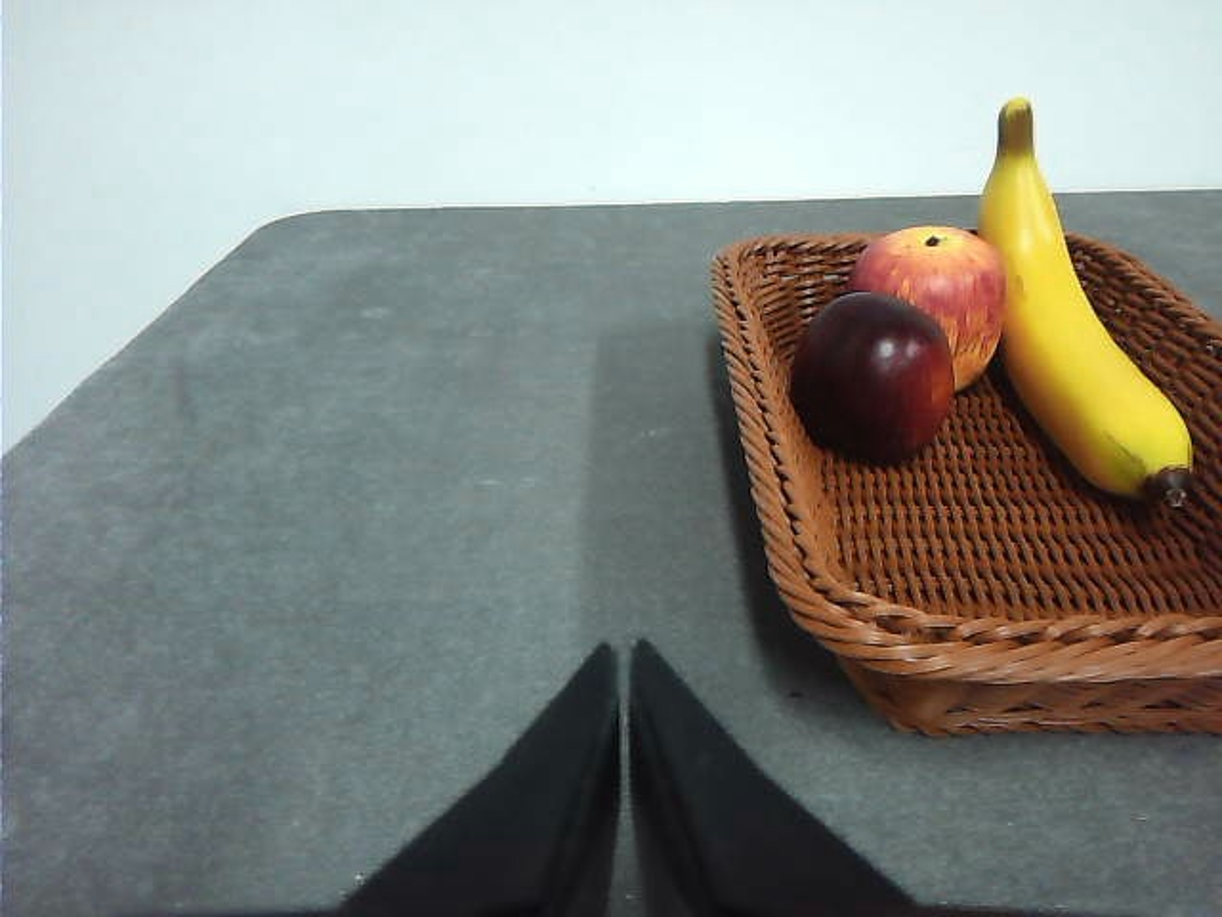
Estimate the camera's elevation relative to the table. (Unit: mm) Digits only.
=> 208
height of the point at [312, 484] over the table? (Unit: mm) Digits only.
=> 0
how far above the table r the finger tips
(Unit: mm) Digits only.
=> 116
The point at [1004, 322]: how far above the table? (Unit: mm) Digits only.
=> 49
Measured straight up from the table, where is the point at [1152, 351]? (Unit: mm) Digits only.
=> 44
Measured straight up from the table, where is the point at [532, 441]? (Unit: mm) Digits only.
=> 0
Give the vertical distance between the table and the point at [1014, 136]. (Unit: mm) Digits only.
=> 115
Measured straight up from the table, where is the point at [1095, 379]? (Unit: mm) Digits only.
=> 51
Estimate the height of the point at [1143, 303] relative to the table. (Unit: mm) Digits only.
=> 56
